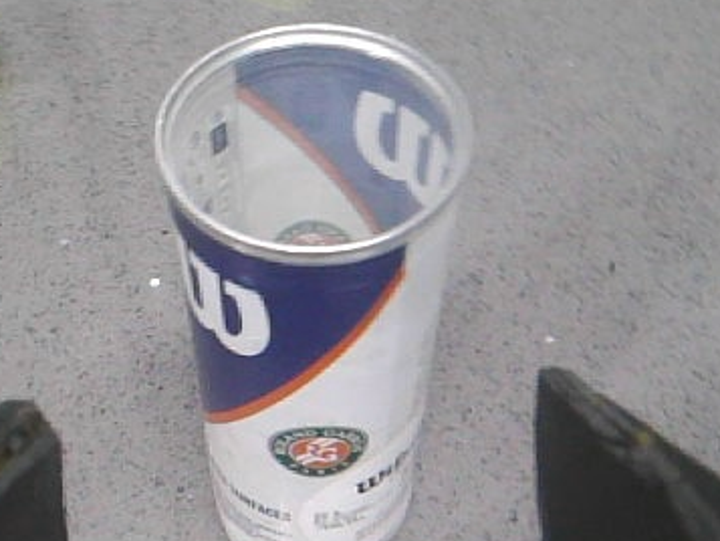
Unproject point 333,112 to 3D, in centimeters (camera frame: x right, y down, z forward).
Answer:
(-0.7, -4.2, 26.1)

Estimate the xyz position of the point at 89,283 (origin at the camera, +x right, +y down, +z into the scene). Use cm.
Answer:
(-12.6, 0.6, 45.6)

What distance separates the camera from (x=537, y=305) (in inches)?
18.00

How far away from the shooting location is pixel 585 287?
465 millimetres

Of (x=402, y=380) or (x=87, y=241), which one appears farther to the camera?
(x=87, y=241)

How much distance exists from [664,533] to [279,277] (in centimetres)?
13.6

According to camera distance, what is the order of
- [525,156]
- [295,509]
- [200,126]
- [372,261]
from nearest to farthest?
[372,261] < [200,126] < [295,509] < [525,156]

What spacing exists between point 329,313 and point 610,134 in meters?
0.341

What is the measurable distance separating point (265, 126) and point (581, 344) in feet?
0.767

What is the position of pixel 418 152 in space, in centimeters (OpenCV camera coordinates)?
(1.5, -3.0, 25.3)

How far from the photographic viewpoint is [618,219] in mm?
491

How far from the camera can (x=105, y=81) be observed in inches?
21.35

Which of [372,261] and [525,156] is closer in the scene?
[372,261]

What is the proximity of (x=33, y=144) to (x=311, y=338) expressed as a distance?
330mm

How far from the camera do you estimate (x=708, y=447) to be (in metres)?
0.417

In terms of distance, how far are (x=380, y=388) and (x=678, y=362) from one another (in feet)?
0.736

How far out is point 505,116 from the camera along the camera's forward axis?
0.534 metres

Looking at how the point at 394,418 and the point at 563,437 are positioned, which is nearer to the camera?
the point at 563,437

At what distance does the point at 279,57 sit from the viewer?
0.251m

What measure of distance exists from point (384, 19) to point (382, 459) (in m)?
0.350

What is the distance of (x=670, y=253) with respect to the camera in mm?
479

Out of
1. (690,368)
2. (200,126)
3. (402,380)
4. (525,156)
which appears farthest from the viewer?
(525,156)

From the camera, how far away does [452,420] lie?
41.9 cm
